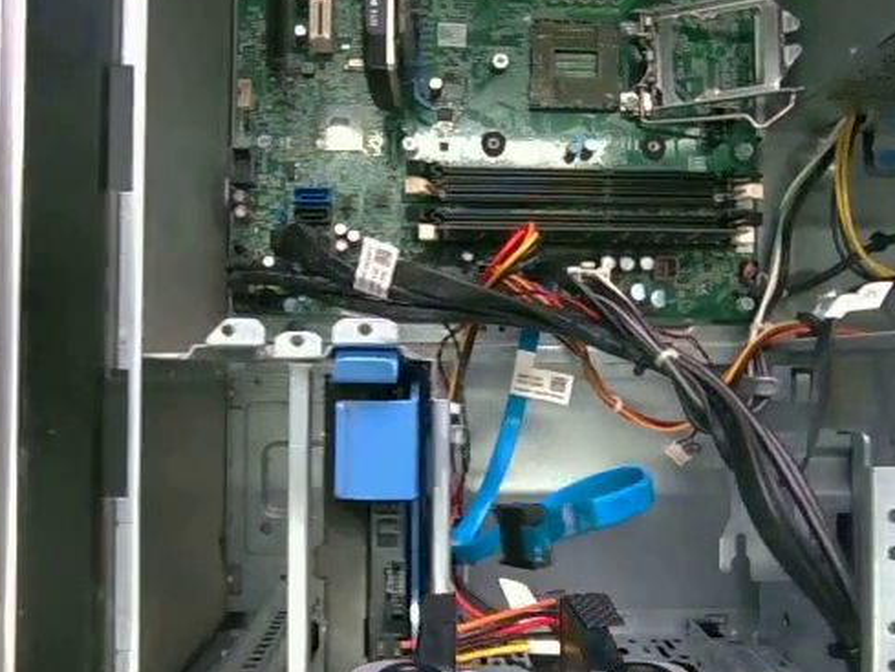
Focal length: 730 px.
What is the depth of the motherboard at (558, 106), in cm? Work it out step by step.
Actual size: about 24.5 cm
Edge pixels: (234, 96), (774, 114)
Size in the image = sqrt((774 - 234)^2 + (114 - 96)^2) = 540 px
Distance = focal length * actual size / size in the image = 730 * 24.5 / 540 = 33.1 cm
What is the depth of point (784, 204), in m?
0.34
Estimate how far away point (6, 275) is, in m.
0.35
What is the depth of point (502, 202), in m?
0.33
